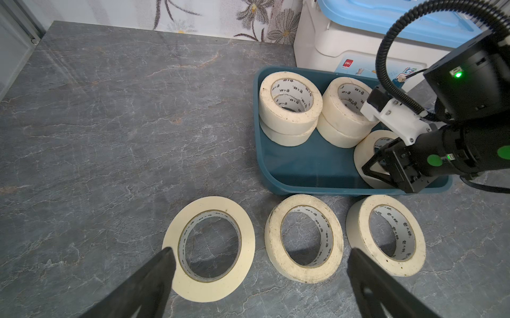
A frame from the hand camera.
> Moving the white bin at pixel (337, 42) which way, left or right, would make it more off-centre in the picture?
right
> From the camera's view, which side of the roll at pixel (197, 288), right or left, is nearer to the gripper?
right
